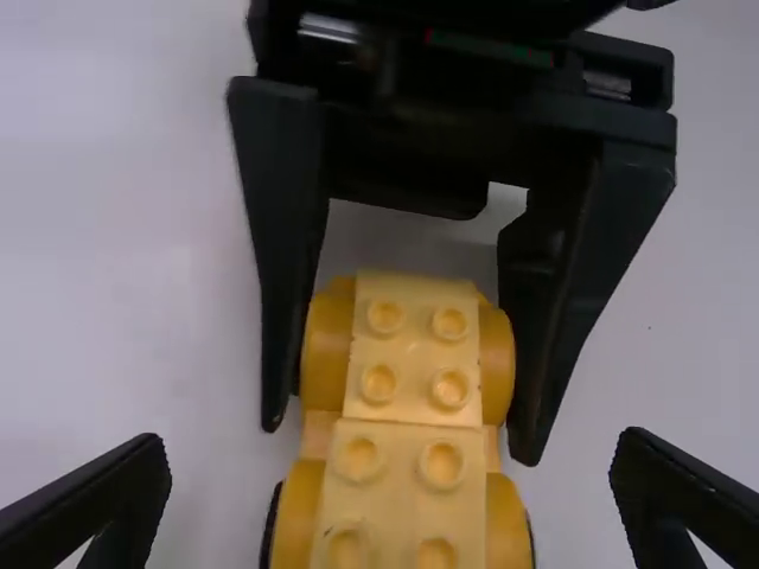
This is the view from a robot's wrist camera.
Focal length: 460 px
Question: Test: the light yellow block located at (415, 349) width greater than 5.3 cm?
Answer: No

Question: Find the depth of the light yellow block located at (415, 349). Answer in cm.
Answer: About 11.2 cm from the camera.

